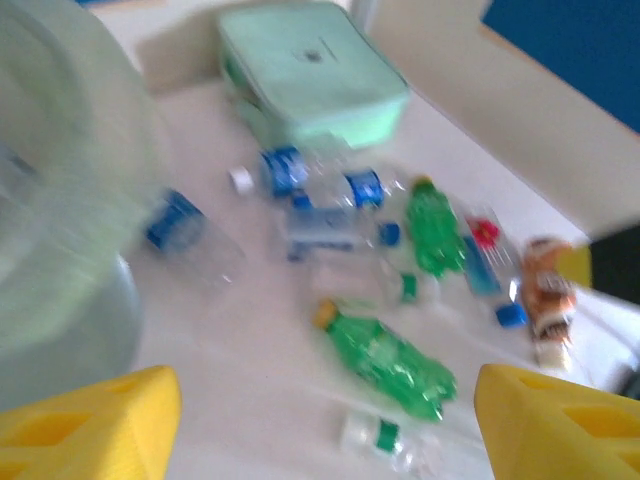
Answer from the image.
Compute the offset of the green bottle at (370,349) from the fingertips (where they meet when closed) in the camera frame, x right, y down, z forward, in millimeters.
=> [48, 74, 295]
